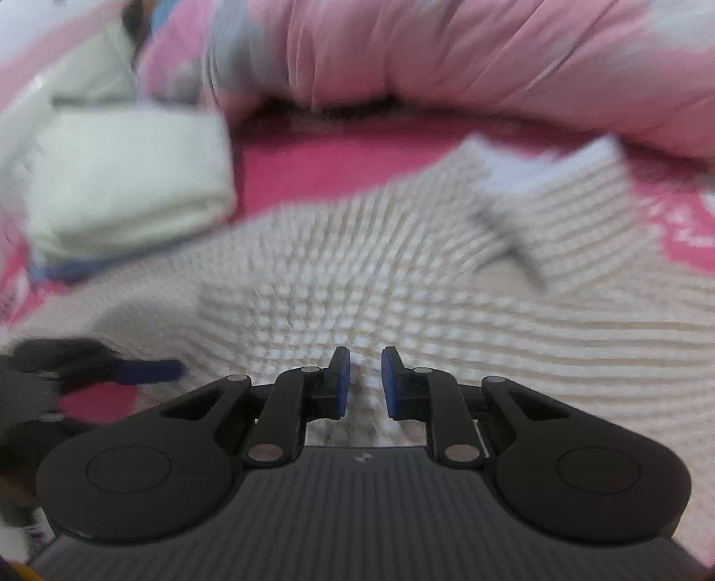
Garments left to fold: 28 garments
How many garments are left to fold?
28 garments
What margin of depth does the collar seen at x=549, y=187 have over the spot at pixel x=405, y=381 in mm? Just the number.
110
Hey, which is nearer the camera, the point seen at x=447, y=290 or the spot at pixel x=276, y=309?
point seen at x=447, y=290
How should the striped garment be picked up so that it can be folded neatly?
Pinch the fabric gently at an edge and lift it slowly, smoothing out wrinkles before folding.
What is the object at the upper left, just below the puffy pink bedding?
A folded white cloth
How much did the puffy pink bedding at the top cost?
I can't tell what it cost from a photo.
